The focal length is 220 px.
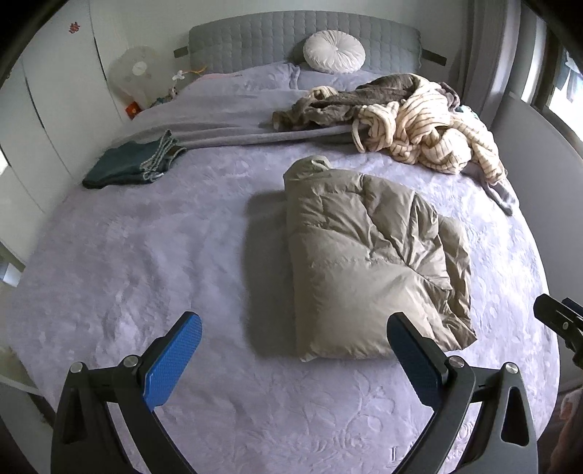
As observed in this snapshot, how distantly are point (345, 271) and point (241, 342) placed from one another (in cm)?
18.8

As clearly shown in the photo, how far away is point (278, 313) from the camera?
35.1cm

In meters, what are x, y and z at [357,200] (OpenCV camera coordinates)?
(0.099, -0.074, 0.330)

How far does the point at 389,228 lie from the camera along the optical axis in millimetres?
304

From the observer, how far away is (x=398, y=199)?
1.017 ft

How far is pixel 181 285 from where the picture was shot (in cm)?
38.3

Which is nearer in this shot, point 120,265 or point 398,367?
point 398,367

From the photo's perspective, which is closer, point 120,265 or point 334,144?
point 120,265

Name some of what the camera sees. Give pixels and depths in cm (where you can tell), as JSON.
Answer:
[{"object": "grey quilted headboard", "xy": [255, 40]}, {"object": "round white cushion", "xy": [334, 51]}, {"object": "wide bed", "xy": [146, 263], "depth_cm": 40.3}]

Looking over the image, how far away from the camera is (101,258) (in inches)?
16.15

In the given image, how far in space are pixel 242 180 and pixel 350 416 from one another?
0.543 metres

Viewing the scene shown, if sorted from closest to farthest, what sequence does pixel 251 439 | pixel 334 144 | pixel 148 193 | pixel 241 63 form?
pixel 251 439 → pixel 148 193 → pixel 334 144 → pixel 241 63

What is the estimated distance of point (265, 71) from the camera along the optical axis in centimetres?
105.9

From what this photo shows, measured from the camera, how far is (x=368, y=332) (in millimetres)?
244

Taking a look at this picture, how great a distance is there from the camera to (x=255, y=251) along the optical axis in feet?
1.396

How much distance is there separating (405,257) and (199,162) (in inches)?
23.68

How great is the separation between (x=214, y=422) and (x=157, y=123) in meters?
1.036

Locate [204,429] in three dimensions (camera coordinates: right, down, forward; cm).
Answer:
(-12.7, 26.1, 22.9)
